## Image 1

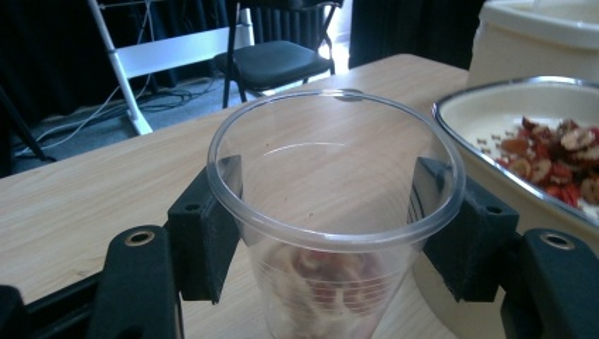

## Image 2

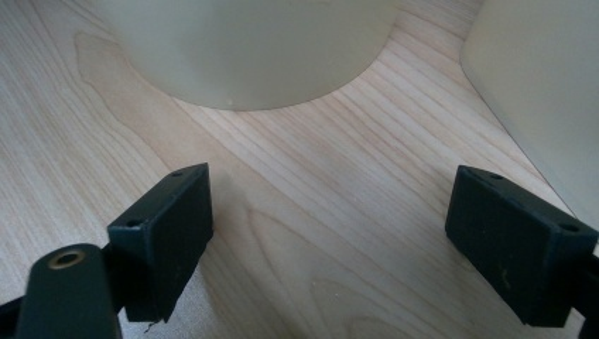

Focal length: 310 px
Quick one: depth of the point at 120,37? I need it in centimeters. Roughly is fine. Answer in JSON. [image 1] {"value_cm": 168}
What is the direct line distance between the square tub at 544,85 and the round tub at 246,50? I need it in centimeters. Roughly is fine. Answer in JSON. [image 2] {"value_cm": 10}
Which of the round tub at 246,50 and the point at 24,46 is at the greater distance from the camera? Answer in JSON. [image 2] {"value": "point at 24,46"}
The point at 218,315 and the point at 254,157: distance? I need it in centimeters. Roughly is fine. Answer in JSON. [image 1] {"value_cm": 16}
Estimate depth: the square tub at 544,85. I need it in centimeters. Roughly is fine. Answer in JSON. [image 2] {"value_cm": 10}
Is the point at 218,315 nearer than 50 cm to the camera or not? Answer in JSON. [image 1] {"value": true}
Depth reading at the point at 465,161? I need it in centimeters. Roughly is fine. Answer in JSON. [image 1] {"value_cm": 15}
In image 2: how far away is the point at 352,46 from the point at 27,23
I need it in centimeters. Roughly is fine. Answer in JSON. {"value_cm": 16}
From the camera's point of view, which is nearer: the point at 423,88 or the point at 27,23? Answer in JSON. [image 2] {"value": "point at 423,88"}
